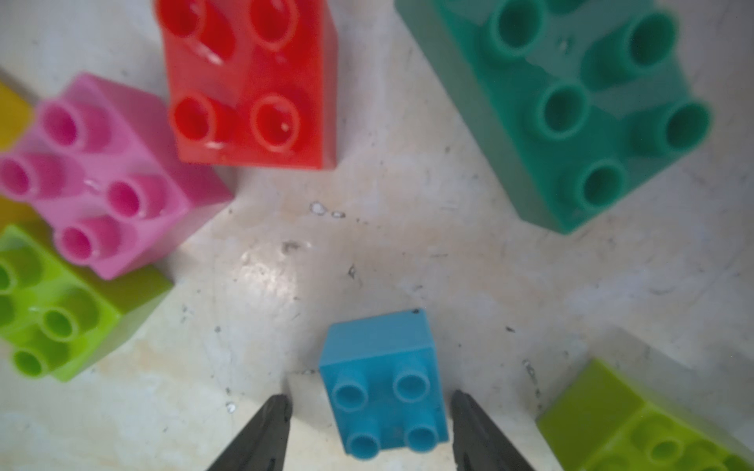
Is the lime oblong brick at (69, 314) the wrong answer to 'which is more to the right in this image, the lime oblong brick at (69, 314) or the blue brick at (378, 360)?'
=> Yes
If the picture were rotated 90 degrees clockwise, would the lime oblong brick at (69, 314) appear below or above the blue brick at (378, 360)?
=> Above
